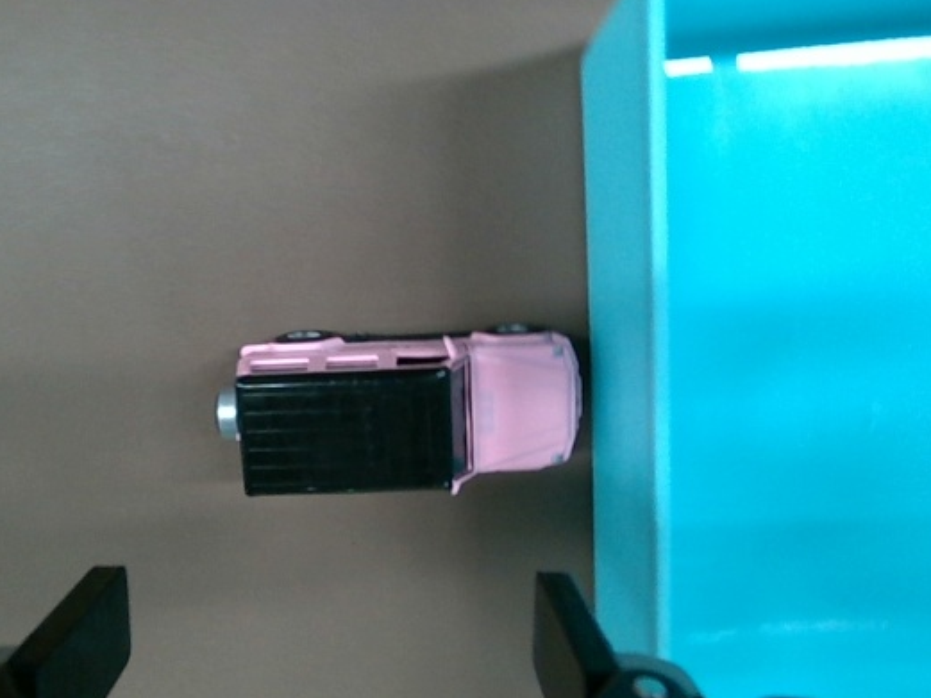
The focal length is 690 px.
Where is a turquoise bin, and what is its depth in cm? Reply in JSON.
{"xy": [765, 84], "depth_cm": 22.0}
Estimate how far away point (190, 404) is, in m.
0.237
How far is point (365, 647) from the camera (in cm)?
25.0
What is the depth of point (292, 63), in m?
0.217
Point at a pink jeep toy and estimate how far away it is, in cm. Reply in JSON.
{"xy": [329, 411], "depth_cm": 21.5}
